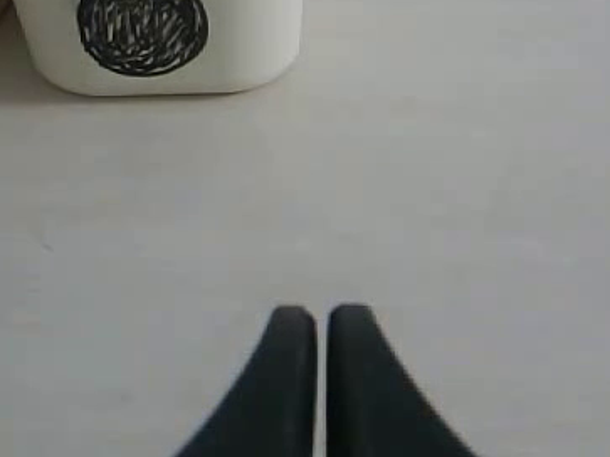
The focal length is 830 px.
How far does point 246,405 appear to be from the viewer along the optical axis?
9.0 centimetres

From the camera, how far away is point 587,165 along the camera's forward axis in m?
0.423

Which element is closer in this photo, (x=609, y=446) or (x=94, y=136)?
(x=609, y=446)

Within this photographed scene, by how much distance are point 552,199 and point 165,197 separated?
0.623ft

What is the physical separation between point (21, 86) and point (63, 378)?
8.69 inches

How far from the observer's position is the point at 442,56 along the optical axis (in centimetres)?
50.8

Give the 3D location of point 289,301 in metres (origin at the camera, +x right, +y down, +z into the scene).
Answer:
(-0.006, 0.031, 0.358)

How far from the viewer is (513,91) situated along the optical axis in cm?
47.7

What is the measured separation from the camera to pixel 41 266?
37.6cm

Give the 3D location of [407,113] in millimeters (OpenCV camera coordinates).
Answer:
(58, -65, 462)

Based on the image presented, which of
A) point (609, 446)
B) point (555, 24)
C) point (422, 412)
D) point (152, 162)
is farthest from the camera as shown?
point (555, 24)

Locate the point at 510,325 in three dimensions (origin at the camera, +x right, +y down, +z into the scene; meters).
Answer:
(0.085, 0.040, 0.346)

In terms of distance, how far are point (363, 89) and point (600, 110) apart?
13.5 cm

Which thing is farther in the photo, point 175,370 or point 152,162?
point 152,162

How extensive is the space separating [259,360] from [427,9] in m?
0.492

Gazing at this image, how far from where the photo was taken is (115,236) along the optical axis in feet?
1.277

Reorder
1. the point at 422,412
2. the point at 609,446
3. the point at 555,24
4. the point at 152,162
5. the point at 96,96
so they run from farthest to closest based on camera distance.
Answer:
the point at 555,24
the point at 96,96
the point at 152,162
the point at 609,446
the point at 422,412

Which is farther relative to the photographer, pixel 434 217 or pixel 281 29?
pixel 281 29

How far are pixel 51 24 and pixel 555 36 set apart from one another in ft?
1.019

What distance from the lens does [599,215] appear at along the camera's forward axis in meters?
0.395

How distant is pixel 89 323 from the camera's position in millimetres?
351

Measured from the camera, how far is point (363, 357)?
101 millimetres

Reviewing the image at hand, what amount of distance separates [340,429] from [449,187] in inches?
13.01
